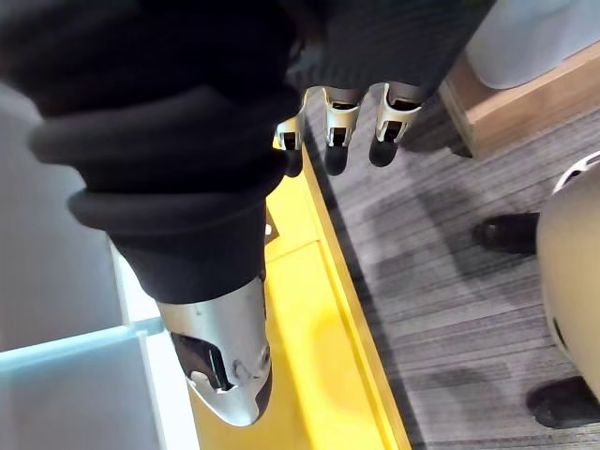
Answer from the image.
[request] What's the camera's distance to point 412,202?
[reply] I'd estimate 0.608 m.
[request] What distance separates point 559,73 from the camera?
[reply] About 0.348 m from the camera.
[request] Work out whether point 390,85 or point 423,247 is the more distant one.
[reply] That's point 423,247.
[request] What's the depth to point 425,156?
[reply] It's about 0.596 m away.
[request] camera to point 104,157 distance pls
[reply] It's 0.047 m away.
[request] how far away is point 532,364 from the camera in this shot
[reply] The depth is 0.491 m.
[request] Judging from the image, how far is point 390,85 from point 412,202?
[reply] That's roughly 0.532 m.
